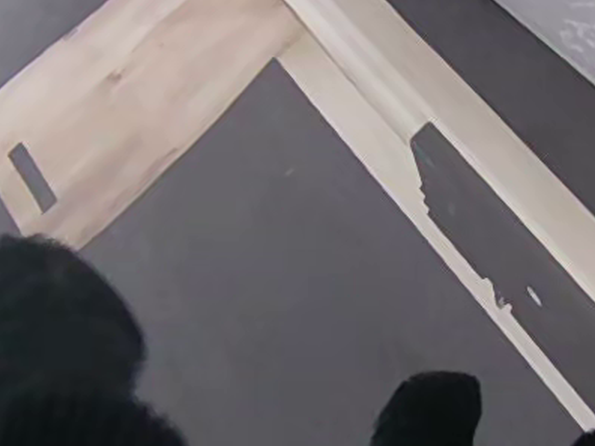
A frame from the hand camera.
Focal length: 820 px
Checking: how far is the spot at pixel (338, 101) from the spot at pixel (453, 284) in centimetres? Roughly 18.4cm.
Using depth, how far is the spot at pixel (582, 95) from the spot at pixel (211, 59) in centimetres? roughly 32.6cm
Which one is deeper in the image, the spot at pixel (211, 59) or the spot at pixel (582, 95)? The spot at pixel (211, 59) is the farther one.
distance from camera to the spot at pixel (338, 101) in centimetres? 66.5cm.
If I'm looking through this camera, how far away is the spot at pixel (217, 401) in centimetres? About 62.0cm from the camera.
